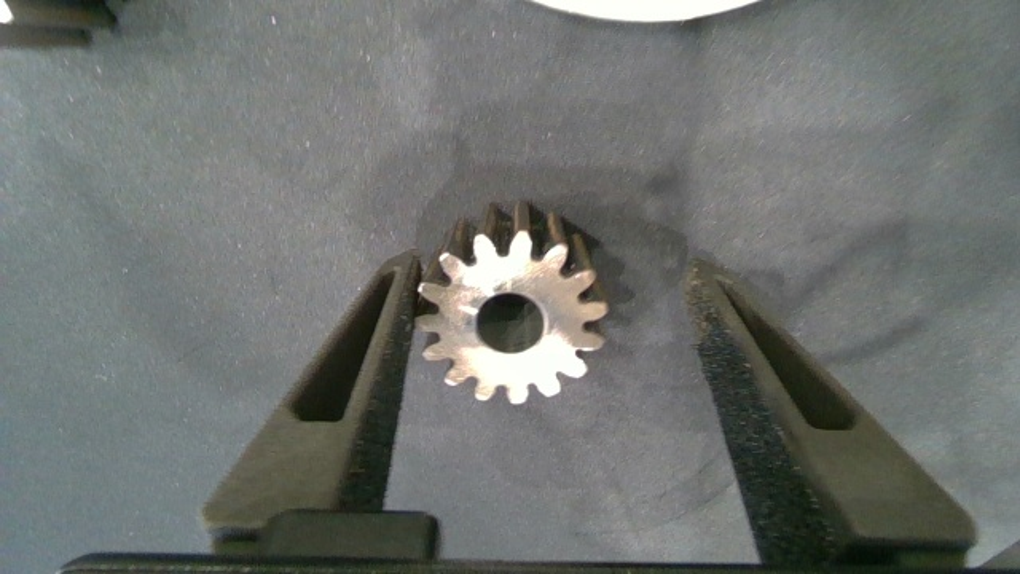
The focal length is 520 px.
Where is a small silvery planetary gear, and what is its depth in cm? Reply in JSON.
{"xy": [512, 289], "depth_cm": 10.9}
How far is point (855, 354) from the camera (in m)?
0.14
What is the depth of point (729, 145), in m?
0.12
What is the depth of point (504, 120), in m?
0.12
